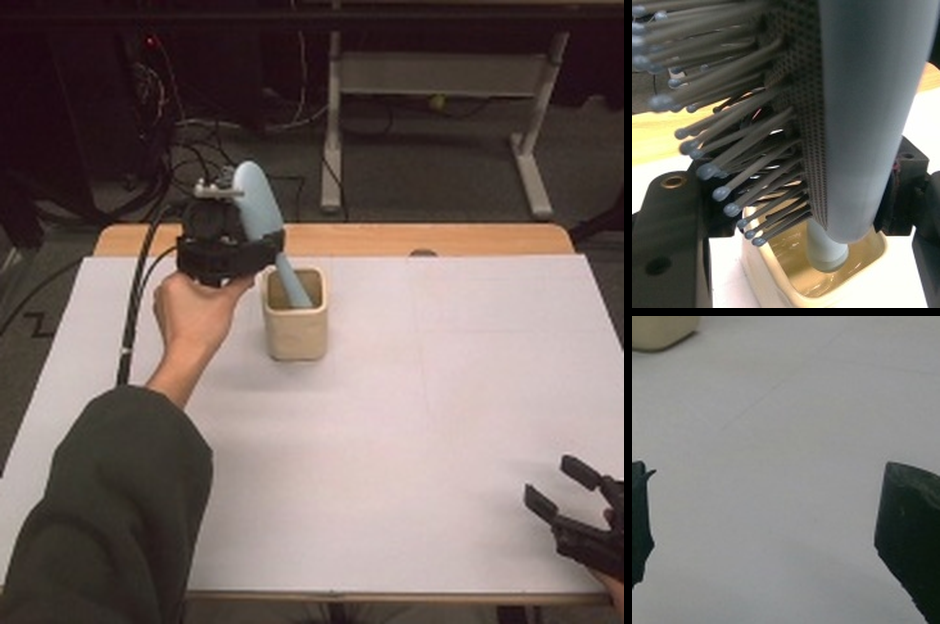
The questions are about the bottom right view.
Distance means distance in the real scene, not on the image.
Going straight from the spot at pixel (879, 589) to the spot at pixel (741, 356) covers 25.4 cm.
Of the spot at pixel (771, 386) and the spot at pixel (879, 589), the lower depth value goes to the spot at pixel (879, 589).
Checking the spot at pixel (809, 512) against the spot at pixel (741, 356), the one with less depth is the spot at pixel (809, 512).
